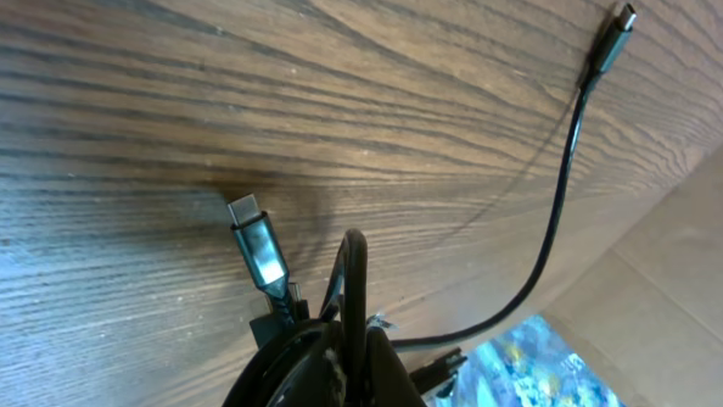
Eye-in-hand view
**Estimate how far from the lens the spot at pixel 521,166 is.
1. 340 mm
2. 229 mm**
2

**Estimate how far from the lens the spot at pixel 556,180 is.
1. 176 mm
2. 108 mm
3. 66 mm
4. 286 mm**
4

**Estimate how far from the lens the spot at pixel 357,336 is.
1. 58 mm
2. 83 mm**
2

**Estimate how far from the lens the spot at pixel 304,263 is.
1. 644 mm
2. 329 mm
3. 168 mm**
3

